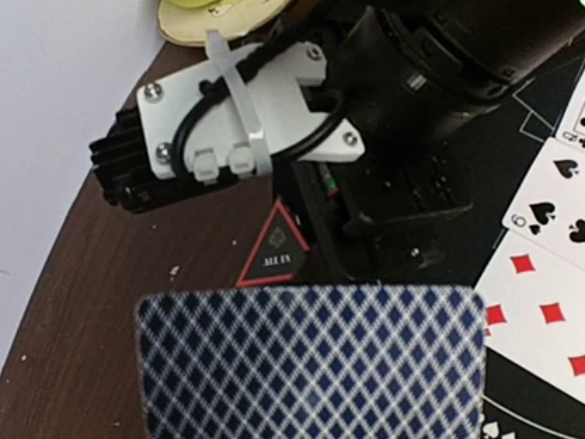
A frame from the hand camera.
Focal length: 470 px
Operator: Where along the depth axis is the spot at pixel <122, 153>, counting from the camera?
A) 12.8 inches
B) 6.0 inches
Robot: B
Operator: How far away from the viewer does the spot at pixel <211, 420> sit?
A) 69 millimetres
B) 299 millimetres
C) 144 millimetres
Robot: A
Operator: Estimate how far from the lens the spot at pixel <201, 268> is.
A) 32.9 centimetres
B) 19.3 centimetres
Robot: A
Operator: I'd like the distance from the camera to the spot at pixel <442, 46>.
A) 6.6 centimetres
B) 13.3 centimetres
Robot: B
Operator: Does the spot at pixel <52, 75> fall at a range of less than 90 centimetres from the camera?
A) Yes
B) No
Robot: A
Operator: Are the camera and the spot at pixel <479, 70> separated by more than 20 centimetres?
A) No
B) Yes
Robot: A
